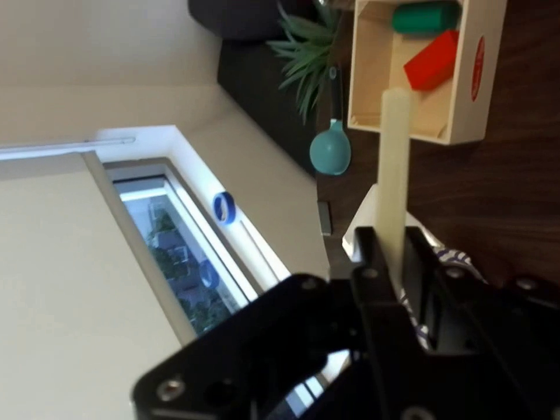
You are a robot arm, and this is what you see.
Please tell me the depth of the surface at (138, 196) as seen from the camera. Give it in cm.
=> 151.5 centimeters.
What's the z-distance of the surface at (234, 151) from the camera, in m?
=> 1.435 meters.
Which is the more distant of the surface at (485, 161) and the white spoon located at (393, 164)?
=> The surface at (485, 161).
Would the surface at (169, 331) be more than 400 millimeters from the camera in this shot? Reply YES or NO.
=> YES.
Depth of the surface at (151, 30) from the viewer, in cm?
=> 150.6 centimeters.
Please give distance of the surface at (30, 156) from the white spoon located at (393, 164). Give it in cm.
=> 131.9 centimeters.
